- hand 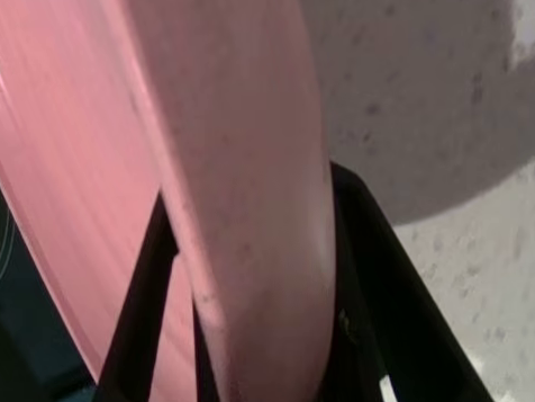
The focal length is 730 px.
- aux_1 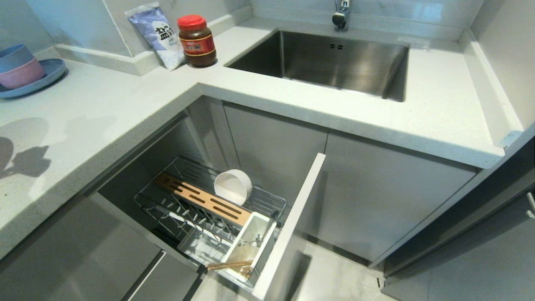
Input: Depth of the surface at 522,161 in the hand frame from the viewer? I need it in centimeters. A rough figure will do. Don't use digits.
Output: nineteen centimetres
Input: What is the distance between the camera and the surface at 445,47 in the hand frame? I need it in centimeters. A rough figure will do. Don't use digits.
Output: nineteen centimetres
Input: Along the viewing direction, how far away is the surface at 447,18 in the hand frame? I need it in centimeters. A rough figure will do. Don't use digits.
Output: nineteen centimetres
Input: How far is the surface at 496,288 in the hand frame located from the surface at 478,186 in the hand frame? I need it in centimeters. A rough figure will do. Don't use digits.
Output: three centimetres
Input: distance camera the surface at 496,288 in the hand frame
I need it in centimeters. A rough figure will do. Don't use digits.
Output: twenty centimetres
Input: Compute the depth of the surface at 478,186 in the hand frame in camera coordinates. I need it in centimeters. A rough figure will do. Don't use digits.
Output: twenty centimetres
